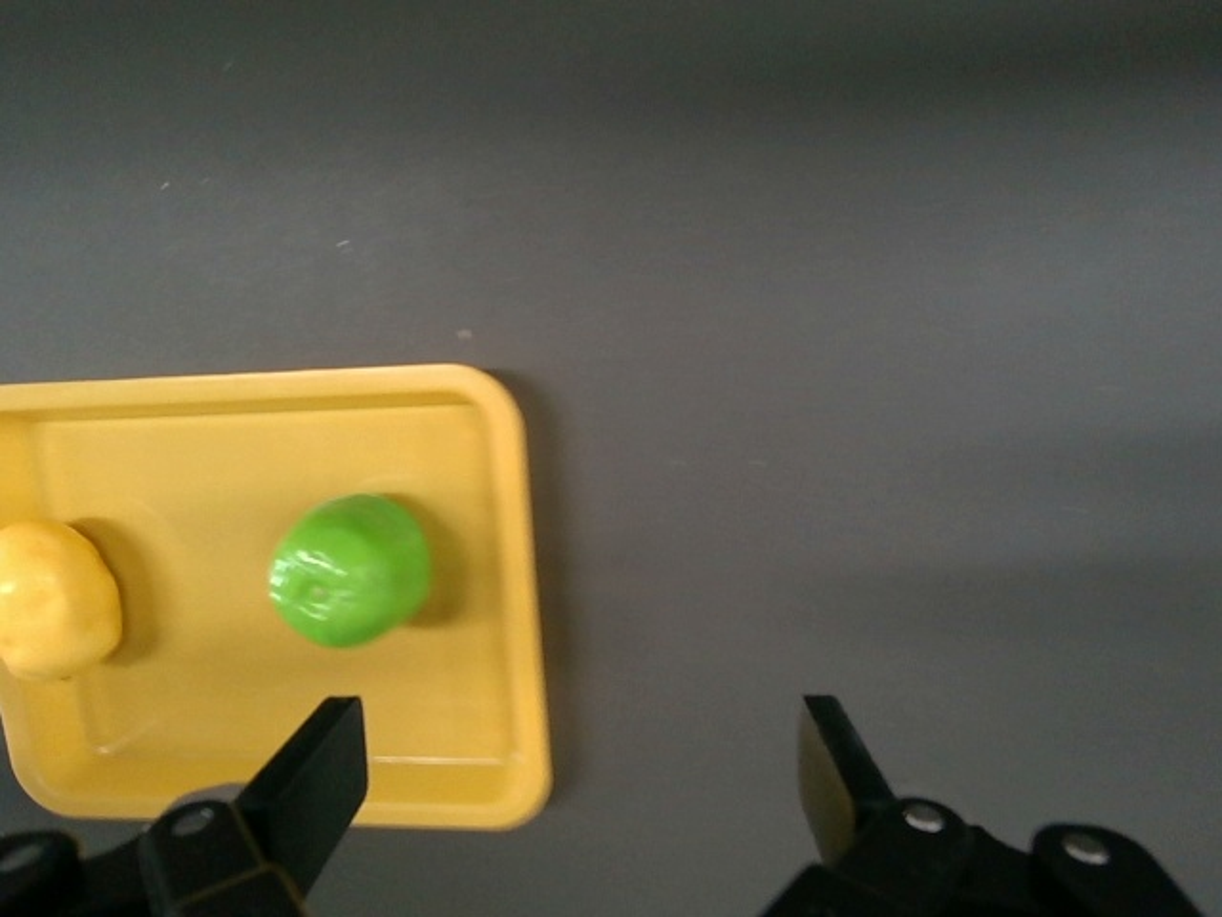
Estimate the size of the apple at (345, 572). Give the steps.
True size ≈ 8.0 cm
Opposite edges: (274, 608), (423, 534)
Size in pixels = √((423 - 274)² + (608 - 534)²) = 166 px
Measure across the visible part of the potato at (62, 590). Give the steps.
True size ≈ 8.3 cm
Opposite edges: (62, 524), (62, 679)
Size in pixels = 679 - 524 = 155 px
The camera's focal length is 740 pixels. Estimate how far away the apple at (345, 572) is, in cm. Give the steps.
Depth = focal length × true size / size in pixels = 740 × 8.0 / 166 = 35.7 cm
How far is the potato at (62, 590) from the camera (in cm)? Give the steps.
Depth = focal length × true size / size in pixels = 740 × 8.3 / 155 = 39.6 cm
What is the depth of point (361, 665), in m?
0.432
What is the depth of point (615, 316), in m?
0.387
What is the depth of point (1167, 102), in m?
0.347
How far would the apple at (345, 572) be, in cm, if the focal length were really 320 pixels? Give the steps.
Depth = focal length × true size / size in pixels = 320 × 8.0 / 166 = 15.4 cm
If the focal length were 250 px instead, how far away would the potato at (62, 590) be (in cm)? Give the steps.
Depth = focal length × true size / size in pixels = 250 × 8.3 / 155 = 13.4 cm
